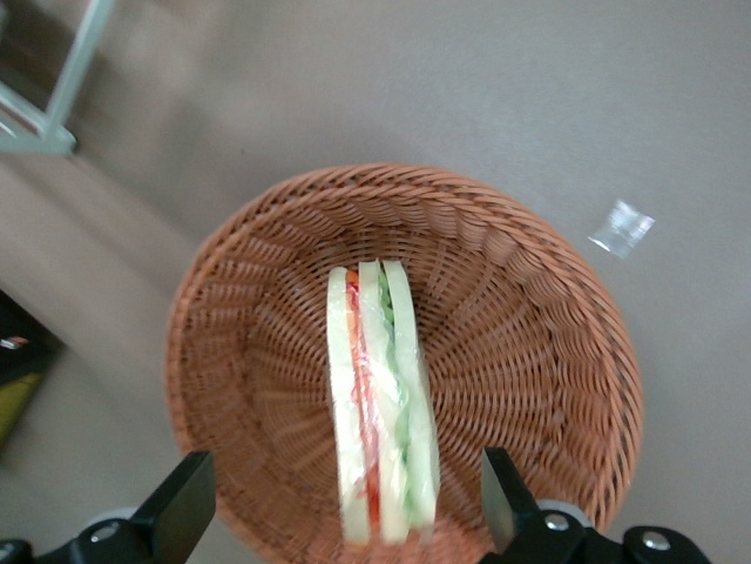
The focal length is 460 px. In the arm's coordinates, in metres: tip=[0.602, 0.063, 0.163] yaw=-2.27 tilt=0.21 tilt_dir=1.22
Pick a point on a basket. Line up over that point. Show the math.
Basket: pixel (533, 369)
Where the gripper would land: (388, 345)
Error right in the image ≈ 0.086 m
Error up in the image ≈ -0.034 m
Image right, in the arm's axes = (cos(yaw), sin(yaw)) = (cos(-2.27), sin(-2.27)) = (-0.644, -0.765)
Image up, in the arm's axes = (-sin(yaw), cos(yaw)) = (0.765, -0.644)
Move = error right * image right + error up * image up = 0.086 * (-0.644, -0.765) + (-0.034) * (0.765, -0.644) = (-0.081, -0.044) m
New position = tip + move = (0.602, 0.063) + (-0.081, -0.044) = (0.521, 0.019) m
Length of the move = sqrt((-0.081)^2 + (-0.044)^2) = 0.092 m
Already lined up (within 0.02 m)? 0.092 >= 0.02, so no
